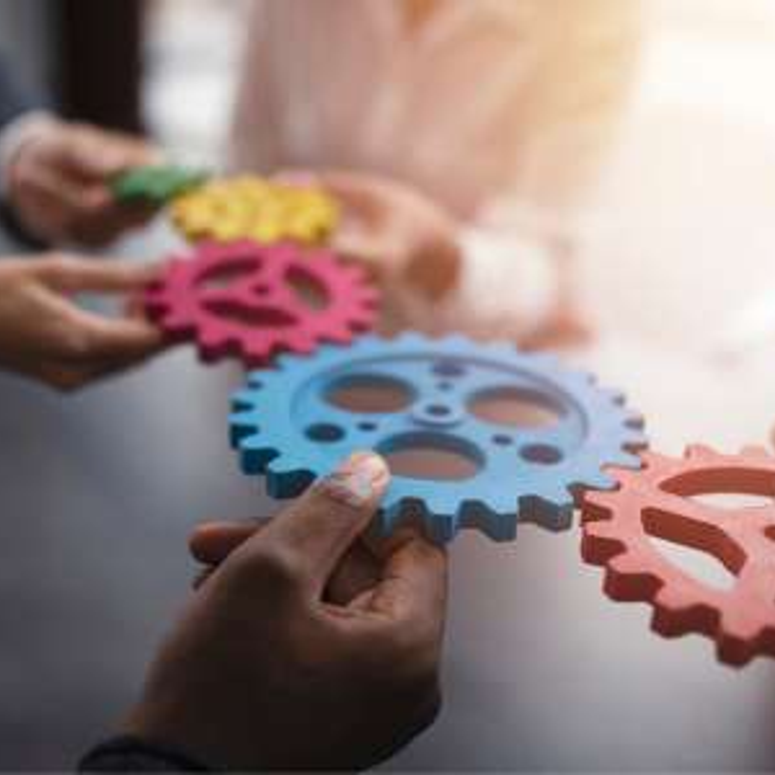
The physical length of the green gear located at <156, 184> comes to roughly 5cm.
At full length, the red gear located at <259, 300> measures close to 11cm.
The object referred to as the blue gear located at <443, 422> is roughly 17cm long.
